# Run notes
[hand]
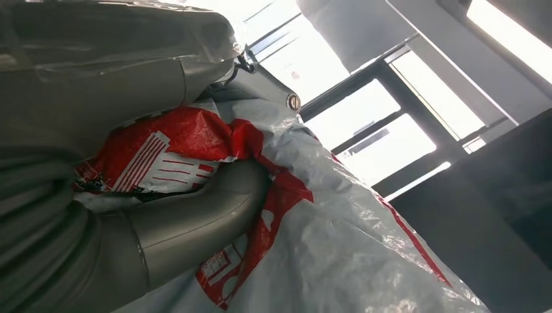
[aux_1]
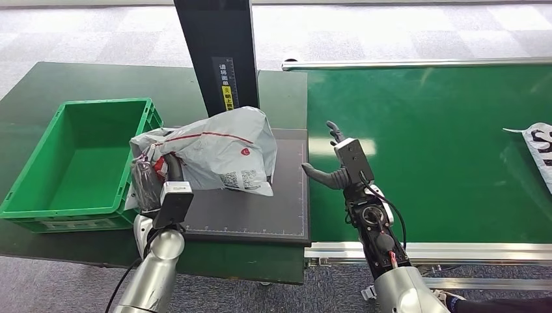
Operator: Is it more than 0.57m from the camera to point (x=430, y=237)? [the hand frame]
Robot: No
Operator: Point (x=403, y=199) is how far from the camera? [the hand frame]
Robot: Roughly 0.305m from the viewpoint.
